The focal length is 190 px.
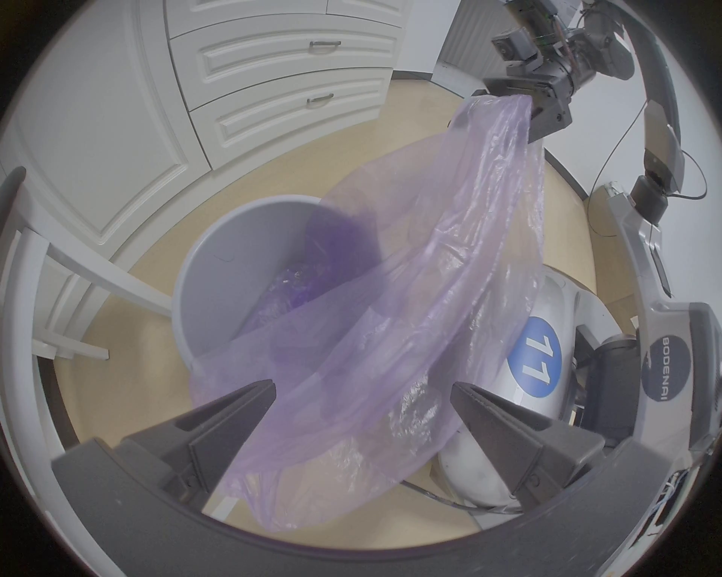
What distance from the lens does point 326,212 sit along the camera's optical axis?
0.716 feet

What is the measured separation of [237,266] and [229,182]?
45.3 cm

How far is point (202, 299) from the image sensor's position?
18.2 cm

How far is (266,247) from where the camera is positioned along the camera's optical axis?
9.99 inches

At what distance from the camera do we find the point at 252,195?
0.488 m

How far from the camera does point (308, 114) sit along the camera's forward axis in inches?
19.44

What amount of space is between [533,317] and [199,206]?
79.2cm

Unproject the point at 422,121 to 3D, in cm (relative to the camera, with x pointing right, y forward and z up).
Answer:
(33.8, 83.7, 92.2)

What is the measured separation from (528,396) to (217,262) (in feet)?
1.252

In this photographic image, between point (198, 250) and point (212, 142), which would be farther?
point (212, 142)

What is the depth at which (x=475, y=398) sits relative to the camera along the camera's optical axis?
0.068 meters

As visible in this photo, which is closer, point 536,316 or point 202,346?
point 202,346

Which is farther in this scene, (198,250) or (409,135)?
(409,135)

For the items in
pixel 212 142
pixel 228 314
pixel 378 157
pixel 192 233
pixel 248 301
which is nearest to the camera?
pixel 228 314

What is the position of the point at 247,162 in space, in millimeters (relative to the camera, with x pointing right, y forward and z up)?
(-347, 482, 390)

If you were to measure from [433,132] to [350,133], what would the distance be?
0.478m

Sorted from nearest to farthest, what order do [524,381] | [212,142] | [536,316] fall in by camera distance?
[524,381]
[536,316]
[212,142]

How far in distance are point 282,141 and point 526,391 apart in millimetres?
821

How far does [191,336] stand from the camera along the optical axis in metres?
0.149

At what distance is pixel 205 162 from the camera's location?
366 millimetres

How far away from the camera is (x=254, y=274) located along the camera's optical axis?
270 millimetres

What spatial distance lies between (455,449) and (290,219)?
12.68 inches

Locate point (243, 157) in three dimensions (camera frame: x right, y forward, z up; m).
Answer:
(-0.347, 0.456, 0.390)
